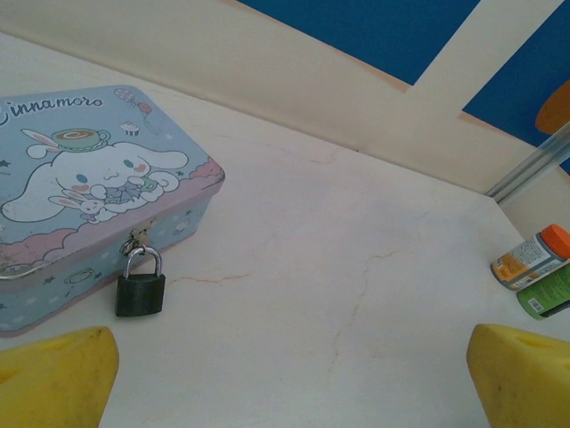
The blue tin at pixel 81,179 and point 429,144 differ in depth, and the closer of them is the blue tin at pixel 81,179.
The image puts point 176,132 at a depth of 298 millimeters.
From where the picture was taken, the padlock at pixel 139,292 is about 247 millimeters away.
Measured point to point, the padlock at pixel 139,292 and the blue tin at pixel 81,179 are 86 millimeters apart.
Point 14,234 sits 182 millimeters from the camera.
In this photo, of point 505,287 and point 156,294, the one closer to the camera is point 156,294.
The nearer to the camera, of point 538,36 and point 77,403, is point 77,403.
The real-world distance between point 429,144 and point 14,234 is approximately 678 millimeters.
